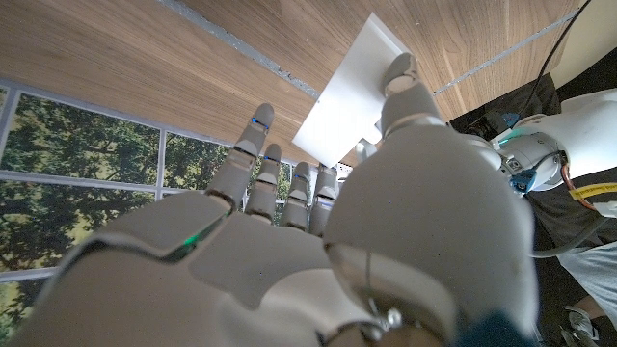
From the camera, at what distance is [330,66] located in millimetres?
430

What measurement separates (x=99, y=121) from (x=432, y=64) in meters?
0.68

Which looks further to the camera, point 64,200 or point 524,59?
point 524,59

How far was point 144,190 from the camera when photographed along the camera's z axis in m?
0.42

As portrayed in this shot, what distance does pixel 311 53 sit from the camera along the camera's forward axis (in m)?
0.40

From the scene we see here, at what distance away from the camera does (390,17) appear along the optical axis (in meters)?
0.36

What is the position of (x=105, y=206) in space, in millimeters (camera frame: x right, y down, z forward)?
(-356, 41, 372)

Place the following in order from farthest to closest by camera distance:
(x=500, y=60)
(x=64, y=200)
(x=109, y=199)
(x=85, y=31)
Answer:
(x=500, y=60)
(x=109, y=199)
(x=64, y=200)
(x=85, y=31)

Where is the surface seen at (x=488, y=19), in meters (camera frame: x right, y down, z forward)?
(0.334, -0.283, 0.409)

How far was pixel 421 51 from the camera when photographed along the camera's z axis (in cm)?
44.5

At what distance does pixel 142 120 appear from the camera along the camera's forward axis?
44.8cm

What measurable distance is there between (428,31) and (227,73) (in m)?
0.38

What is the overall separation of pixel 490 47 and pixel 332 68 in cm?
35.9

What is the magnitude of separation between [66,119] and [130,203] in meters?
0.16

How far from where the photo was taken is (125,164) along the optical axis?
0.41 metres

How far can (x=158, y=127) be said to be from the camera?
47.1cm

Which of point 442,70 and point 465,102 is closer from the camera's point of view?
point 442,70
